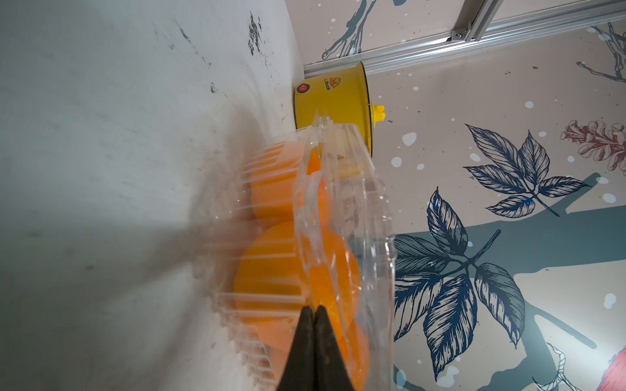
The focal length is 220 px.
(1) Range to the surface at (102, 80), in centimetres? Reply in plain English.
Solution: The range from the camera to the surface at (102, 80) is 7 cm.
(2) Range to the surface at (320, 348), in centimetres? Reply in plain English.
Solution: The range from the camera to the surface at (320, 348) is 7 cm.
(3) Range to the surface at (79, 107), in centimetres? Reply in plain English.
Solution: The range from the camera to the surface at (79, 107) is 7 cm.
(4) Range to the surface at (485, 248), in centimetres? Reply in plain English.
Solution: The range from the camera to the surface at (485, 248) is 42 cm.
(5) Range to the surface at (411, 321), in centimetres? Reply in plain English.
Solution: The range from the camera to the surface at (411, 321) is 43 cm.
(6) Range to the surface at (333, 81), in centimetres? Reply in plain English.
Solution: The range from the camera to the surface at (333, 81) is 36 cm.
